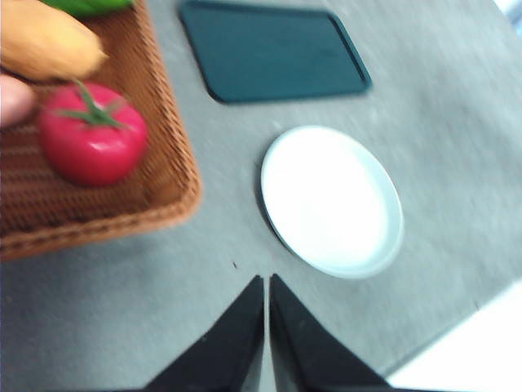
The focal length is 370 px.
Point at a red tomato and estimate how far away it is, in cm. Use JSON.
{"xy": [93, 134], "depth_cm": 27.2}
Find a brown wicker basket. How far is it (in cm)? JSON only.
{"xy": [50, 214], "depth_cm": 30.5}
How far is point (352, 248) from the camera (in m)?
0.426
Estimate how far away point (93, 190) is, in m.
0.327
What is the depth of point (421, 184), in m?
0.526
